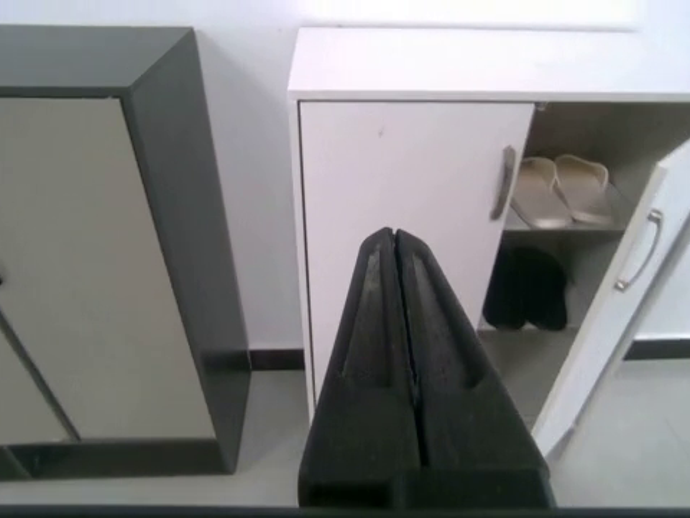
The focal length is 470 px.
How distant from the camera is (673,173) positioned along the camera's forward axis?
19.33 inches

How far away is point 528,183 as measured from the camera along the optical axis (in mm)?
680

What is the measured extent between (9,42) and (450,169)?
1.811ft

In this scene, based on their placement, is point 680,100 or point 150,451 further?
point 150,451

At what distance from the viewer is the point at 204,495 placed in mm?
892

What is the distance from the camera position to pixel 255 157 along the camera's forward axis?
2.598ft

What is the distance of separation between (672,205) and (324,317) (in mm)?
434

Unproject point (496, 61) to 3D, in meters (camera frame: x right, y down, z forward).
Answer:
(0.172, -0.225, 0.545)

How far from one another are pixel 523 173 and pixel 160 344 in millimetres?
571

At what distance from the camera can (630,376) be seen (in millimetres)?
1062

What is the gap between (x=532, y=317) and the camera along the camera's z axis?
2.497ft

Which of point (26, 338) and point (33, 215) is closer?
point (33, 215)

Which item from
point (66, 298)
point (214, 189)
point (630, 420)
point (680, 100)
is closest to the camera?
point (680, 100)

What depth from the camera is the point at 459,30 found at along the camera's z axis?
675 millimetres

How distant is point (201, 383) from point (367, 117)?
18.89 inches

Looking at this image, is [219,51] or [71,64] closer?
[71,64]

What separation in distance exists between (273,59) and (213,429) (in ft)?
1.955

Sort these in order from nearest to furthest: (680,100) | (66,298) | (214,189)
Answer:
(680,100), (66,298), (214,189)

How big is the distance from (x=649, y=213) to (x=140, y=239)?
56.8cm

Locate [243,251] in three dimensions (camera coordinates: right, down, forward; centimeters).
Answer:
(-19.1, -1.4, 90.7)

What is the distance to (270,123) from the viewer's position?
75.8cm

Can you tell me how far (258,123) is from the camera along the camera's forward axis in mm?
757

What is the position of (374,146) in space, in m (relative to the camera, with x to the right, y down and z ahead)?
(0.030, -0.116, 0.498)
